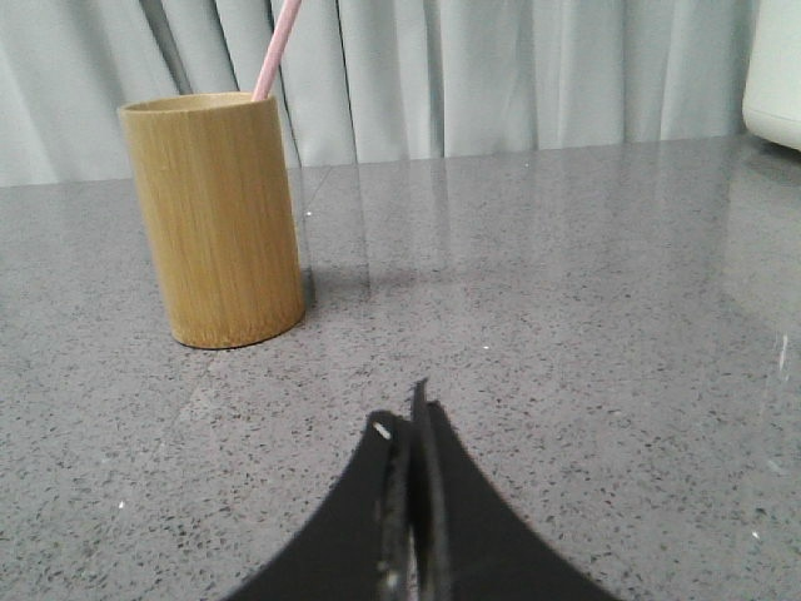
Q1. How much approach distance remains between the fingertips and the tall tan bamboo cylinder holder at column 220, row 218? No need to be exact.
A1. approximately 21 cm

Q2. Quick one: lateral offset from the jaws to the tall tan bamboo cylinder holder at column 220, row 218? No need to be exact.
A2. 10 cm to the left

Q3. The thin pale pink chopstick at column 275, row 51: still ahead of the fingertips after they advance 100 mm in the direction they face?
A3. yep

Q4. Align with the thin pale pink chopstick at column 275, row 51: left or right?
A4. left

